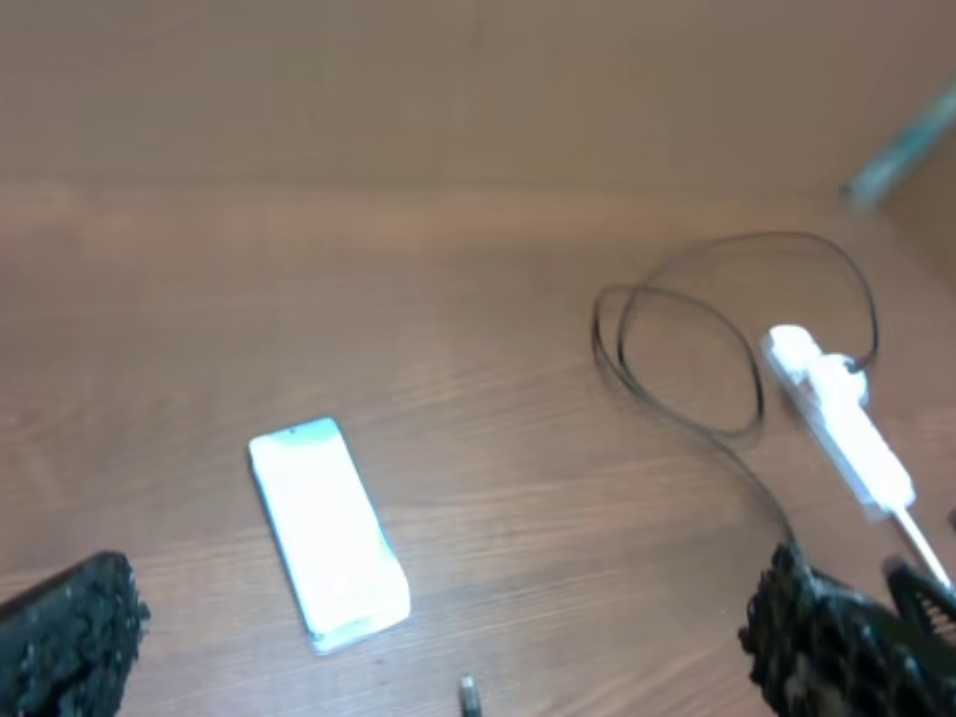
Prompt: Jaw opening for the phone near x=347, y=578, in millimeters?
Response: 75 millimeters

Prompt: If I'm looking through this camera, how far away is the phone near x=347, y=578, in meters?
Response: 0.472 meters

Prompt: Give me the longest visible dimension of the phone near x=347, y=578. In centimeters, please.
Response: 16.8 centimeters

